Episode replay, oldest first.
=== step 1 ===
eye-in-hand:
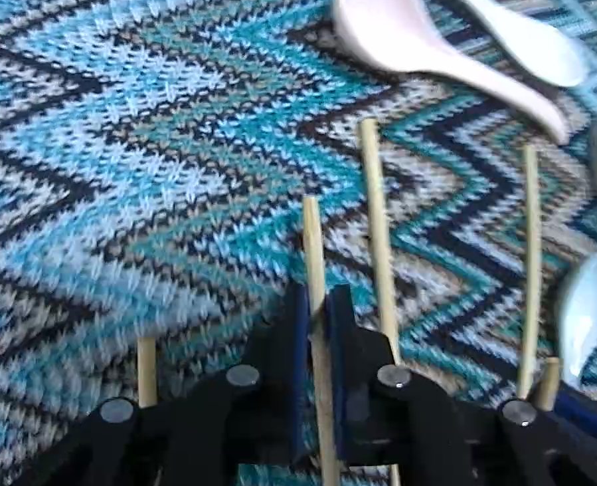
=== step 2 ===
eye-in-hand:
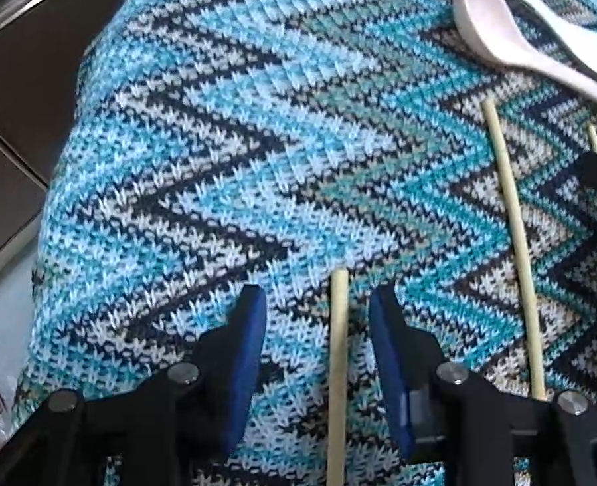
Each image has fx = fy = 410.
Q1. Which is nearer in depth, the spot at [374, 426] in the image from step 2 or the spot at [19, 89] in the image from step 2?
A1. The spot at [374, 426] in the image from step 2

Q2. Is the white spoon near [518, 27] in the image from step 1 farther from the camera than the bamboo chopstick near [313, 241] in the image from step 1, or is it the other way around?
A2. The white spoon

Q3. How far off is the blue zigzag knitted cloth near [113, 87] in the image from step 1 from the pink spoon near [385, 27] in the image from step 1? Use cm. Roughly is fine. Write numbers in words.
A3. Ten centimetres

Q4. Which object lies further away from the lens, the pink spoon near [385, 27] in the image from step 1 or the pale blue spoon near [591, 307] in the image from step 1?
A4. The pale blue spoon

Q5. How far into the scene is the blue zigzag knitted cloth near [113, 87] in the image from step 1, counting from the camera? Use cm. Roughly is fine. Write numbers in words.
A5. Twelve centimetres

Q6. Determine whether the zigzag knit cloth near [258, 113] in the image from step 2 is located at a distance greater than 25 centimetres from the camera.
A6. No

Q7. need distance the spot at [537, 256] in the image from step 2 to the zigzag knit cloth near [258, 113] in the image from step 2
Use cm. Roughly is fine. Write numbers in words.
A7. Thirteen centimetres

